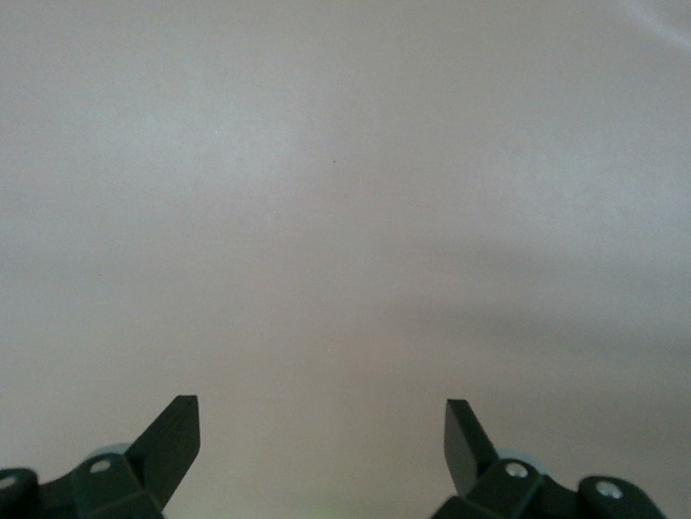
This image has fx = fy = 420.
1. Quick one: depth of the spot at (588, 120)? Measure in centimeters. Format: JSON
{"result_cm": 55.1}
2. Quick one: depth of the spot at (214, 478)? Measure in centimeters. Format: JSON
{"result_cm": 64.6}
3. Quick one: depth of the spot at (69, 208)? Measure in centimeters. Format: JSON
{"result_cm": 58.8}
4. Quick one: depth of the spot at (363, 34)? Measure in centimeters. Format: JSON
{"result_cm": 54.3}
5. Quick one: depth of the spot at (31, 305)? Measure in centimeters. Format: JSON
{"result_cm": 61.1}
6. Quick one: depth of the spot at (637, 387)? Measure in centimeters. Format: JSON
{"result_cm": 60.5}
